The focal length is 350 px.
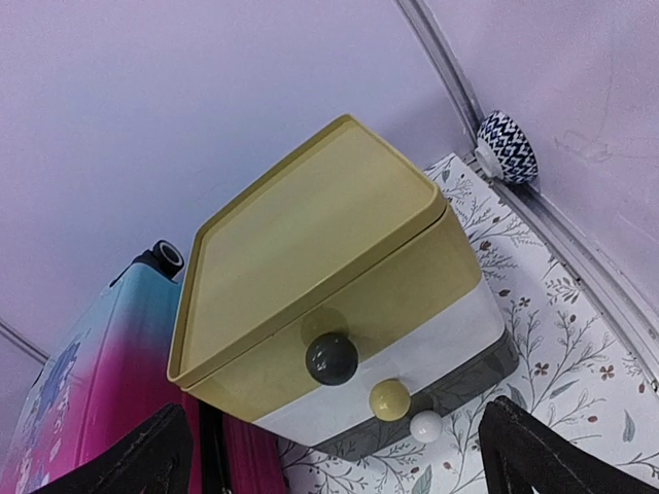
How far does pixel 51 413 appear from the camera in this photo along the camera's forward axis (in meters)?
0.257

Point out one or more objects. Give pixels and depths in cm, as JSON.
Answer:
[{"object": "blue patterned bowl", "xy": [506, 146], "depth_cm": 41.0}]

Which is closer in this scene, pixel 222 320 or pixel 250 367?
pixel 250 367

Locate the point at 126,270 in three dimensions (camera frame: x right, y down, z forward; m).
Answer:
(-0.254, 0.031, 0.383)

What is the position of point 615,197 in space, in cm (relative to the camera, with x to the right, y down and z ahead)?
(26.5, -4.5, 25.1)

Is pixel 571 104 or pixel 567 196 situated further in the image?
pixel 567 196

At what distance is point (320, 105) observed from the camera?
49.4 cm

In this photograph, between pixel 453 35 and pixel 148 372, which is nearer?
pixel 148 372

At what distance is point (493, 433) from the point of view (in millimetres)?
88

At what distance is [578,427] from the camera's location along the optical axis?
20.8cm

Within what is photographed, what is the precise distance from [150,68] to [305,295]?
454 mm

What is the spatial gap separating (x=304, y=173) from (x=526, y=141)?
302 millimetres

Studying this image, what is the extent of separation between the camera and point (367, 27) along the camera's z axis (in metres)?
0.431

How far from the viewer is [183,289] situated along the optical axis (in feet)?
0.894

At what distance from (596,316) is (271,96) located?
0.490m

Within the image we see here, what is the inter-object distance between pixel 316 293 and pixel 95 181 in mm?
542

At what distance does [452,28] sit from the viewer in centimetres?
38.0

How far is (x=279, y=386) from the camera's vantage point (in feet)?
0.679
